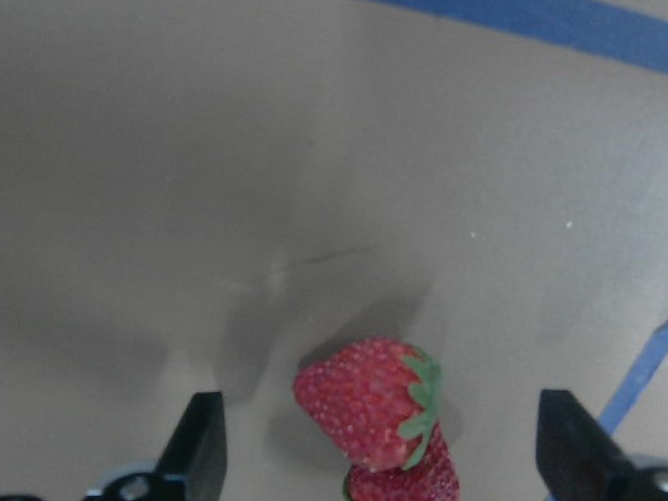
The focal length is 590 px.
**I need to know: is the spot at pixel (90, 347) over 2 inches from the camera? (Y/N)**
Y

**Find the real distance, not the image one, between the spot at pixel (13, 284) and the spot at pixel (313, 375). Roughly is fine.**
3 inches

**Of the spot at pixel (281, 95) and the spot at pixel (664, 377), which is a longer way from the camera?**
the spot at pixel (664, 377)

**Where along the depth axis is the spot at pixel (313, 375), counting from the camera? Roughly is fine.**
6 inches

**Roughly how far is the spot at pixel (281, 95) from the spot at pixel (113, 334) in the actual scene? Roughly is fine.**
3 inches

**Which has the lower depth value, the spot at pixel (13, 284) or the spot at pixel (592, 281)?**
the spot at pixel (13, 284)

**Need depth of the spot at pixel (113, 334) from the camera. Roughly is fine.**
6 inches

